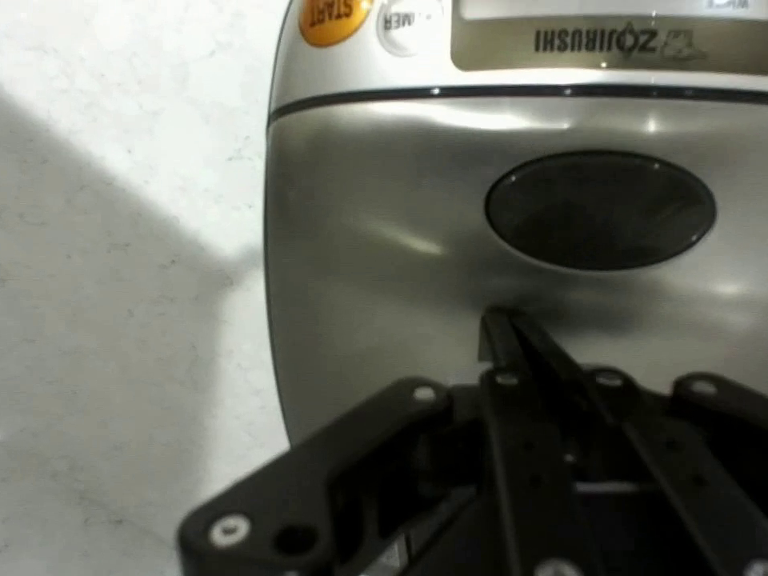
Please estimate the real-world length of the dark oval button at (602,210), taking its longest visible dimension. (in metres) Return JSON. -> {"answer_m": 0.062}
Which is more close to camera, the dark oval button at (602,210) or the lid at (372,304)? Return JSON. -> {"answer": "dark oval button"}
